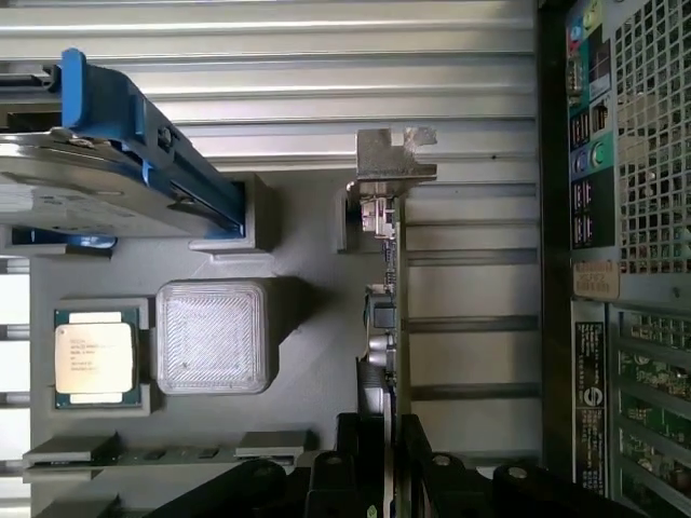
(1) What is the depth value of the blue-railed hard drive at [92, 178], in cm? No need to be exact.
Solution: ~11 centimeters.
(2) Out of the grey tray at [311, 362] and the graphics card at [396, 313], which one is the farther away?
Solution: The grey tray.
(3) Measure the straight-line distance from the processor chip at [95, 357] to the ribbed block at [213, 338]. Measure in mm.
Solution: ~163 millimeters.
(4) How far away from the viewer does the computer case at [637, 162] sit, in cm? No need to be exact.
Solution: ~18 centimeters.
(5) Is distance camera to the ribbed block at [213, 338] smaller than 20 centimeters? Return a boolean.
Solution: True
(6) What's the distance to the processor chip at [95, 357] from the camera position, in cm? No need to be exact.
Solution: ~23 centimeters.
